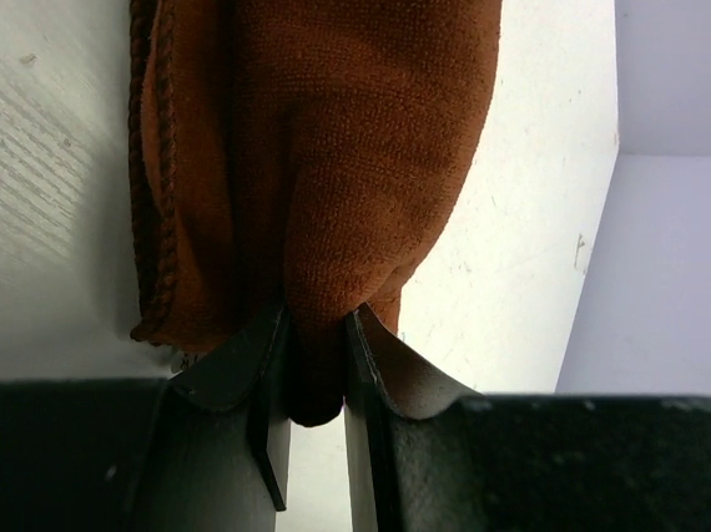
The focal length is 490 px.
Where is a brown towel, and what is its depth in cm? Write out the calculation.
Location: (313, 70)
Endpoints: (131, 179), (464, 179)
Size in the image = 464 - 131 = 333 px
True size: about 9.0 cm
Distance from the camera = focal length * true size / size in the image = 490 * 9.0 / 333 = 13.2 cm
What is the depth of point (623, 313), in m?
0.696
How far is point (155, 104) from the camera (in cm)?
11.9
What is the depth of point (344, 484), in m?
0.239
